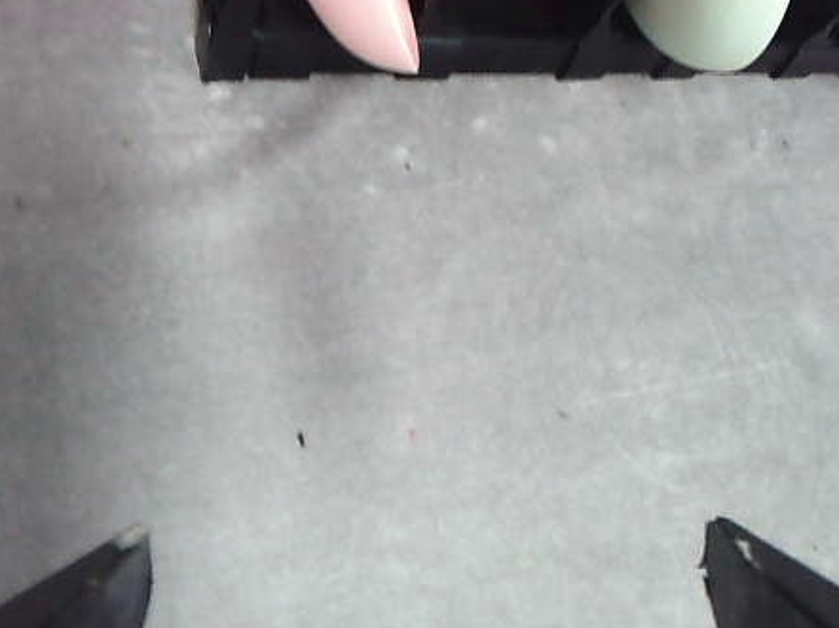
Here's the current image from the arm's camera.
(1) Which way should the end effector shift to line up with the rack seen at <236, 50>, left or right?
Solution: Left.
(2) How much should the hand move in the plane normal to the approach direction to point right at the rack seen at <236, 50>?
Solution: Left 7.2cm, up 6.0cm.
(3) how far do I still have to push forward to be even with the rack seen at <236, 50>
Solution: 23.1cm.
